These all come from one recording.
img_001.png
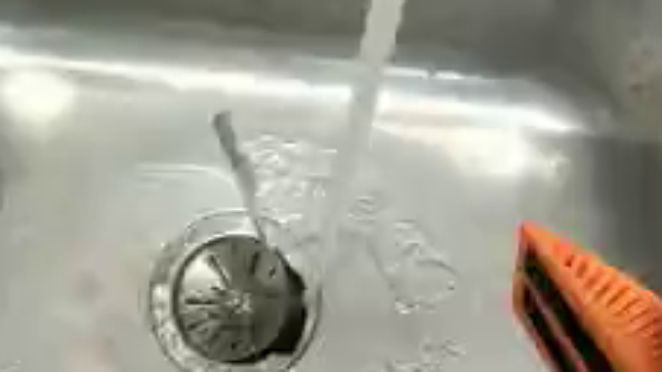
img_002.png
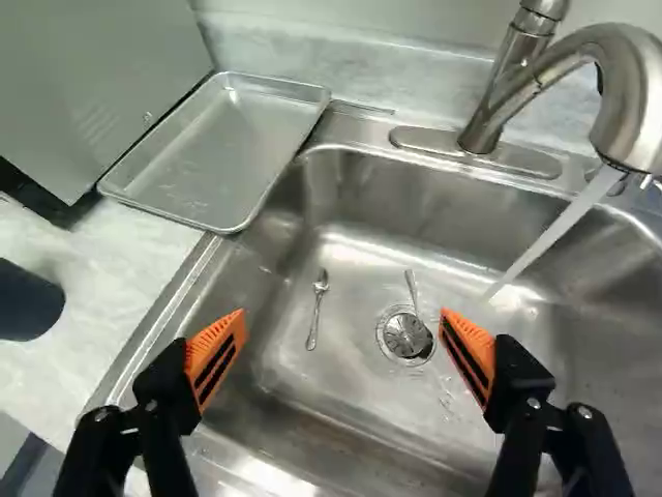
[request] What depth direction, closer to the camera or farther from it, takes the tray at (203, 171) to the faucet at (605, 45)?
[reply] Closer.
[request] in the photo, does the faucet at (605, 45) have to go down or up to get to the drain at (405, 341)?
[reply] Down.
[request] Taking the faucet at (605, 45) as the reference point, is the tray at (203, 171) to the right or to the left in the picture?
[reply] Left.
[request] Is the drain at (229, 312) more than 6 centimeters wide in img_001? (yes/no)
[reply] Yes.
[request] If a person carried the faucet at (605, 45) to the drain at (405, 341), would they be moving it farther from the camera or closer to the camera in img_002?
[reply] Farther.
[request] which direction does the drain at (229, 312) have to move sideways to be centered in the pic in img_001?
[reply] Right.
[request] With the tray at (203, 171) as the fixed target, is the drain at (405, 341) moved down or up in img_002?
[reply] Up.
